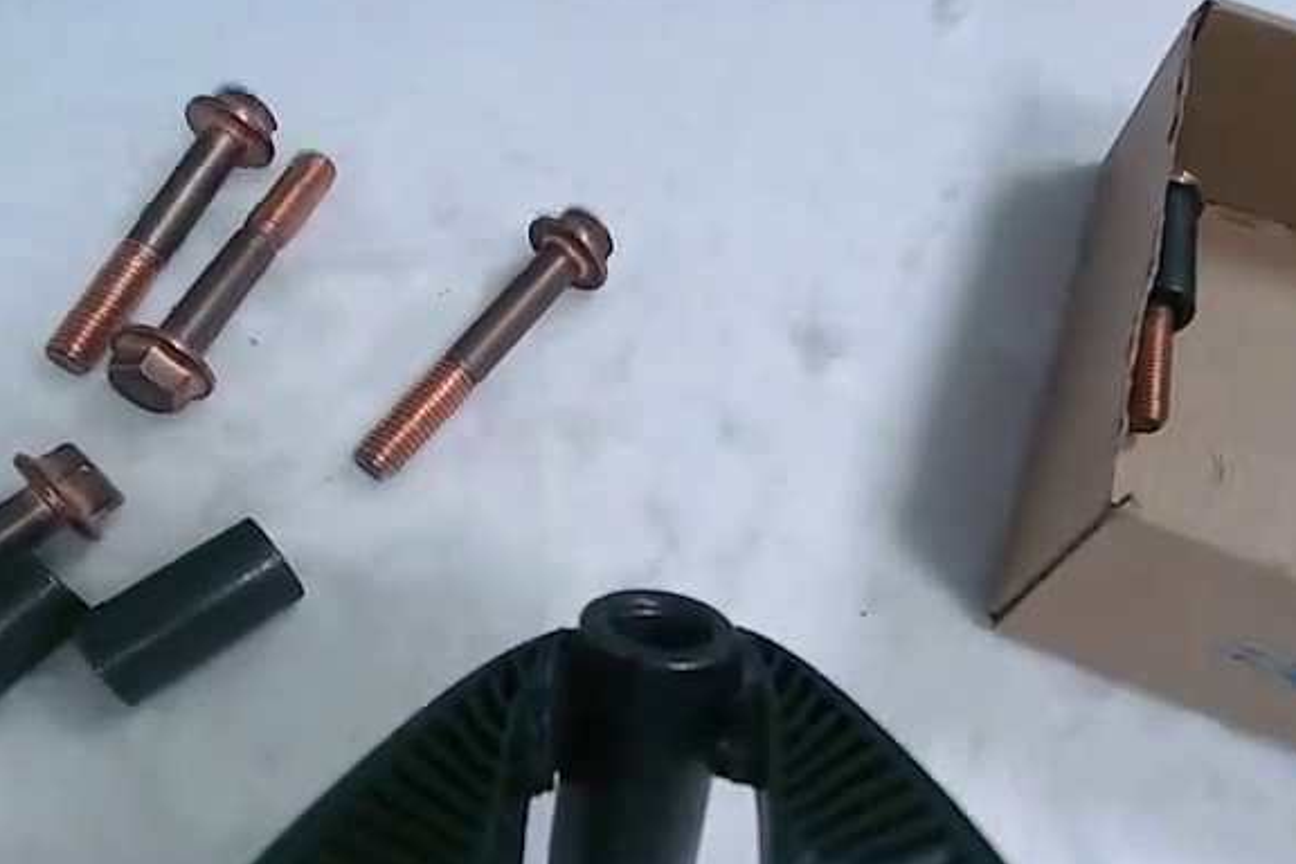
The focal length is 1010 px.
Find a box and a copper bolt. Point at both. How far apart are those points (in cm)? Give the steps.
Box: pixel (1207, 561), depth ≈ 16.2 cm
Copper bolt: pixel (232, 122), depth ≈ 22.7 cm
Offset across the image ≈ 20.8 cm
Depth offset = 22.7 − 16.2 = 6.5 cm
Distance = √(offset across the image² + depth offset²) = √(20.8² + 6.5²) = 21.8 cm
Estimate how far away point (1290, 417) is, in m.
0.25
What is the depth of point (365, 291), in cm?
23.1
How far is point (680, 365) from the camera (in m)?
0.23
